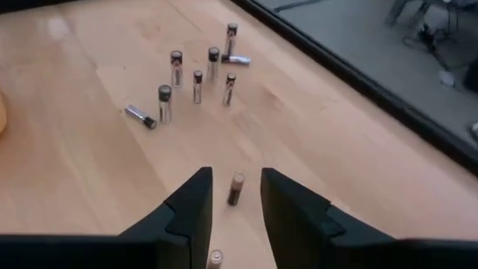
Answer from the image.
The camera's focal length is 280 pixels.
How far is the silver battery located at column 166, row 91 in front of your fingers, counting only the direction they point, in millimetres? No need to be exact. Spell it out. one hundred ninety-four millimetres
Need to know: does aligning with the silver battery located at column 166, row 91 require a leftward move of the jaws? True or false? true
